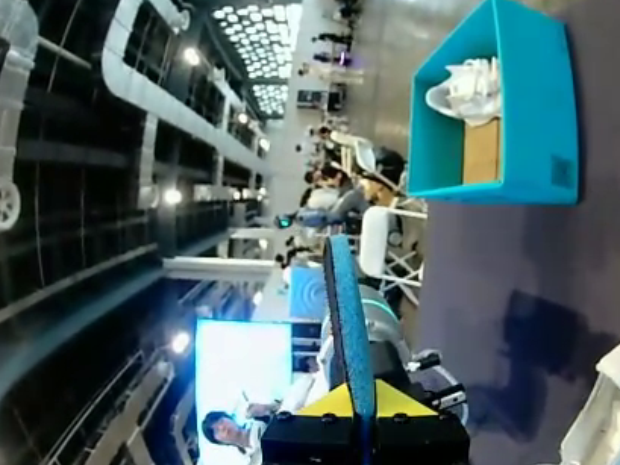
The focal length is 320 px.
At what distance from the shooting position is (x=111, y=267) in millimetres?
5321

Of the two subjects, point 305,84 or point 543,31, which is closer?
point 543,31

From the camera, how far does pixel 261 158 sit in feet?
26.298

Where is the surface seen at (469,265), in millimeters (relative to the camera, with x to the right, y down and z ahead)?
(350, 70, 640)

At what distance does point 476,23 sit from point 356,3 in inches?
303.43

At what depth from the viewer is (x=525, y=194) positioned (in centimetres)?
35.7

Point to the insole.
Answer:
(341, 302)

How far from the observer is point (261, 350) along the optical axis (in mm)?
1914

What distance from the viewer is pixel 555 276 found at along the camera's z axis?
0.361m

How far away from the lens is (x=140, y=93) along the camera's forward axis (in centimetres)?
501.7

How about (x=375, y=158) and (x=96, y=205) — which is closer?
(x=375, y=158)

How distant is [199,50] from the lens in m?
6.466

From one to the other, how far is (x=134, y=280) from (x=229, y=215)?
3098 millimetres

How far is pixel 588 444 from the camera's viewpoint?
169 mm

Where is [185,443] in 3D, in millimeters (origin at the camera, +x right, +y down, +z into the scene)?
(-3053, 4550, 5676)

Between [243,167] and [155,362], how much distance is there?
16.691 ft

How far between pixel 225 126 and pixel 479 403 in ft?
27.107

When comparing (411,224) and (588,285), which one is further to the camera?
(411,224)
